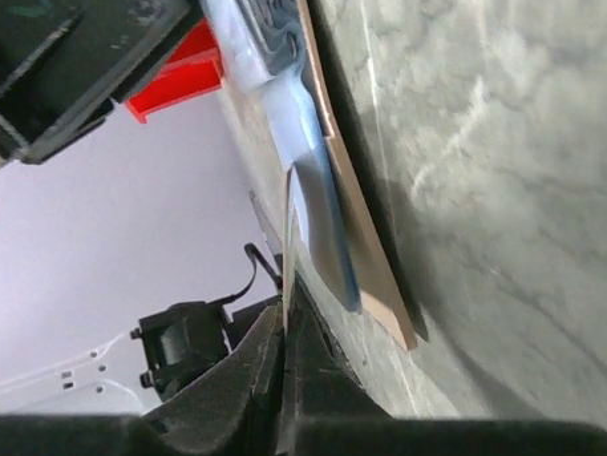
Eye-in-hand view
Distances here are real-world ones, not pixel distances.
how far apart the spot at pixel (89, 294) and the spot at pixel (21, 334)
Roughly is fine. Tell me briefly.
=> Straight line: 10 centimetres.
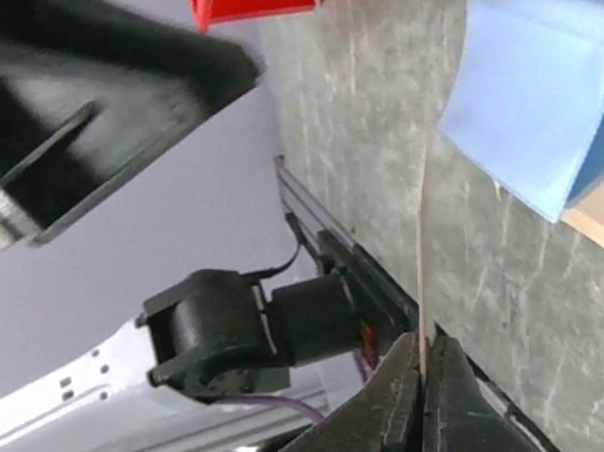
how far apart the spot at pixel (92, 361) and the spot at pixel (594, 67)
Roughly is fine. Tell me briefly.
=> Straight line: 43 centimetres.
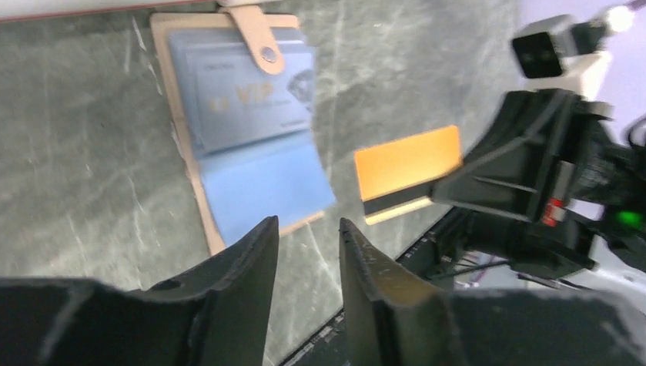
how far apart the spot at pixel (207, 57) and the spot at pixel (246, 273)
Roughly is fine. Tell me briefly.
=> Straight line: 15 centimetres.
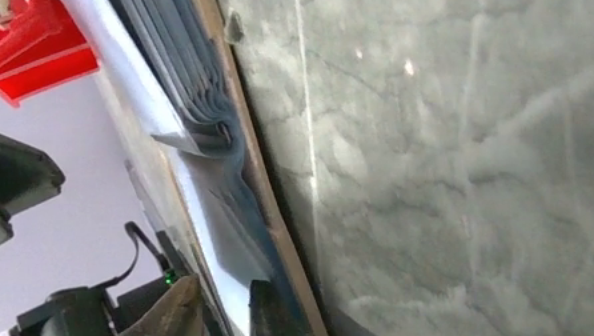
how far apart the spot at pixel (548, 311) and the spot at pixel (209, 183)
Roughly is fine. Tell me briefly.
=> Straight line: 10 centimetres.
